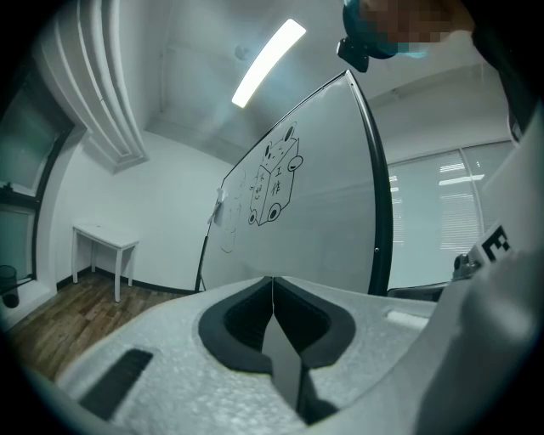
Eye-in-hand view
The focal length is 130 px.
I want the one farther from the camera, the spot at 217,178 or the spot at 172,191.
The spot at 217,178.

